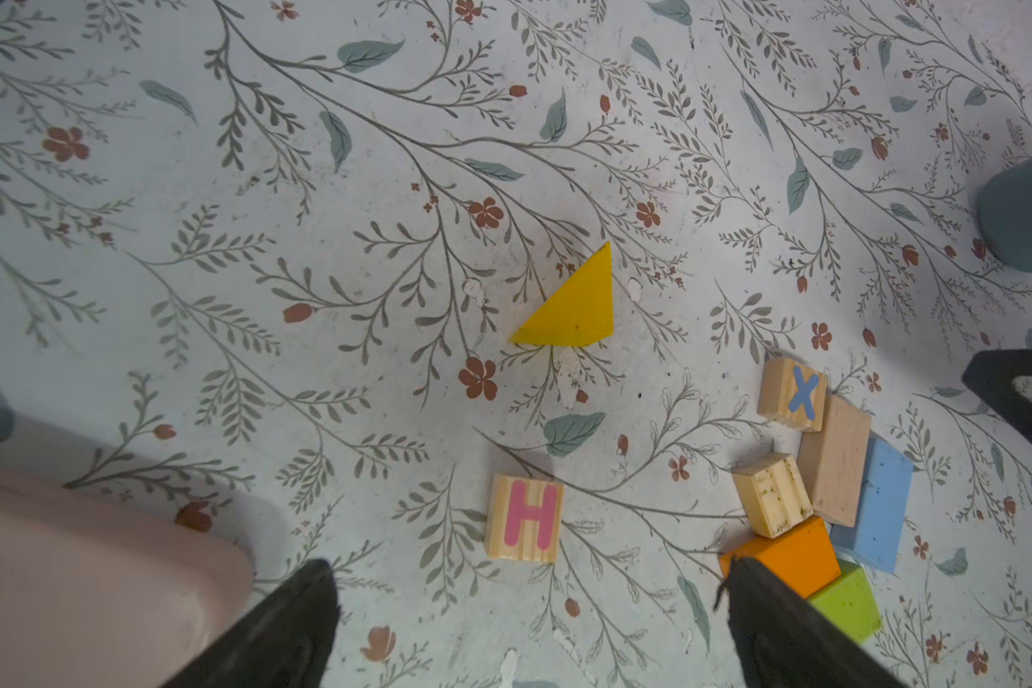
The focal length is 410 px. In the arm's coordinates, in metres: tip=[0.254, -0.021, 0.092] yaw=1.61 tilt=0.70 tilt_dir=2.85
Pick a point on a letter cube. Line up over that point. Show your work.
Letter cube: pixel (524, 500)
Spot straight below the gripper: (479, 513)
Error right in the picture ≈ 0.016 m
Error up in the picture ≈ 0.006 m
Picture right, in the arm's axes = (cos(yaw), sin(yaw)) = (cos(1.61), sin(1.61)) = (-0.039, 0.999)
Picture up, in the arm's axes = (-sin(yaw), cos(yaw)) = (-0.999, -0.039)
Move = error right × picture right + error up × picture up = 0.016 × (-0.039, 0.999) + 0.006 × (-0.999, -0.039) = (-0.007, 0.016) m
Goal = tip + move = (0.254, -0.021) + (-0.007, 0.016) = (0.247, -0.005) m
Distance to move = √((-0.007)² + 0.016²) = 0.017 m
Lined up to begin with (within 0.02 m)? 0.017 < 0.02, so yes
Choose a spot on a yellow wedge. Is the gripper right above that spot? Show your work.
Yellow wedge: pixel (573, 321)
Spot straight below the gripper: (479, 513)
Error right in the picture ≈ 0.034 m
Error up in the picture ≈ 0.075 m
Picture right, in the arm's axes = (cos(yaw), sin(yaw)) = (cos(1.61), sin(1.61)) = (-0.039, 0.999)
Picture up, in the arm's axes = (-sin(yaw), cos(yaw)) = (-0.999, -0.039)
Move = error right × picture right + error up × picture up = 0.034 × (-0.039, 0.999) + 0.075 × (-0.999, -0.039) = (-0.076, 0.031) m
Goal = tip + move = (0.254, -0.021) + (-0.076, 0.031) = (0.178, 0.010) m
Distance to move = √((-0.076)² + 0.031²) = 0.082 m
Lined up (within 0.02 m)? 0.082 ≥ 0.02, so no
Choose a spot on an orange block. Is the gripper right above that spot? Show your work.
Orange block: pixel (799, 556)
Spot straight below the gripper: (479, 513)
Error right in the picture ≈ 0.158 m
Error up in the picture ≈ -0.026 m
Picture right, in the arm's axes = (cos(yaw), sin(yaw)) = (cos(1.61), sin(1.61)) = (-0.039, 0.999)
Picture up, in the arm's axes = (-sin(yaw), cos(yaw)) = (-0.999, -0.039)
Move = error right × picture right + error up × picture up = 0.158 × (-0.039, 0.999) + (-0.026) × (-0.999, -0.039) = (0.020, 0.159) m
Goal = tip + move = (0.254, -0.021) + (0.020, 0.159) = (0.274, 0.138) m
Distance to move = √(0.020² + 0.159²) = 0.160 m
Lined up (within 0.02 m)? 0.160 ≥ 0.02, so no
